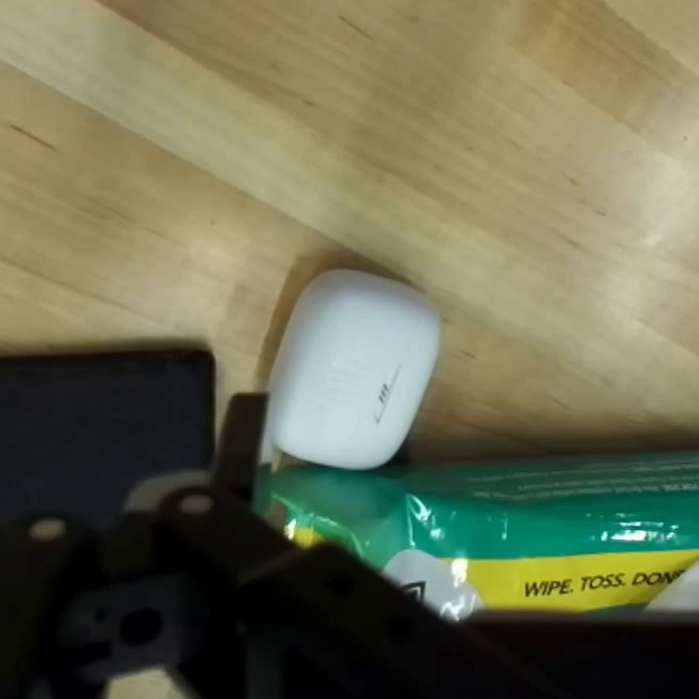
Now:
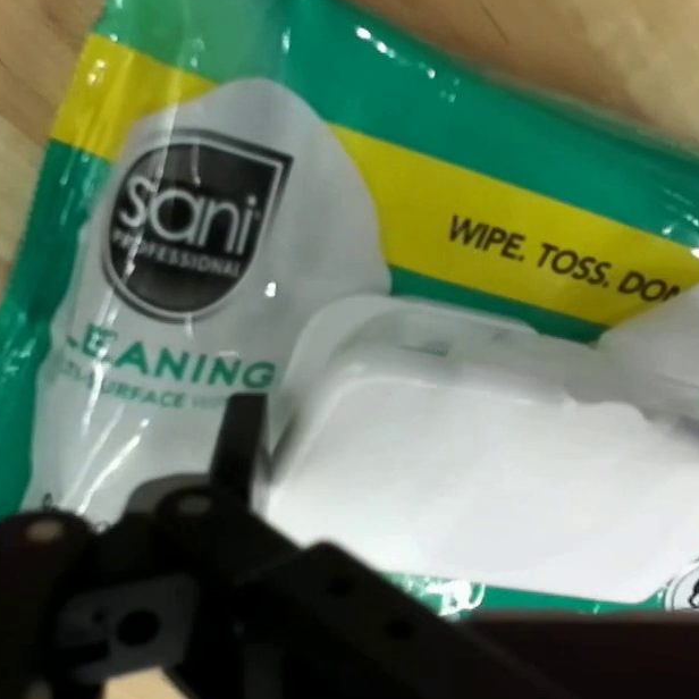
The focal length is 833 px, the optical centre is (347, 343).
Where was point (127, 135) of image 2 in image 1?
hidden
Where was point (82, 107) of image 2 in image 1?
hidden
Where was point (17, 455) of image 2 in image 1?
out of view
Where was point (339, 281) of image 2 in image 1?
hidden
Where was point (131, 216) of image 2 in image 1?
hidden
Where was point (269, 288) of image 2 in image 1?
hidden
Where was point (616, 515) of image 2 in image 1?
out of view
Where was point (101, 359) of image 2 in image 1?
out of view
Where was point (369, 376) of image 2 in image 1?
out of view
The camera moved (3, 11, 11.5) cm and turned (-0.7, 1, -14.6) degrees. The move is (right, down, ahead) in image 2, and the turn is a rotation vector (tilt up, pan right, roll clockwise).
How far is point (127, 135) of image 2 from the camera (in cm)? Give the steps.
Match in image 1: hidden, so can't triangulate
Estimated depth ≈ 14.5 cm
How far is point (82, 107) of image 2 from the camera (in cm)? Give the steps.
Match in image 1: hidden, so can't triangulate
Estimated depth ≈ 15.5 cm
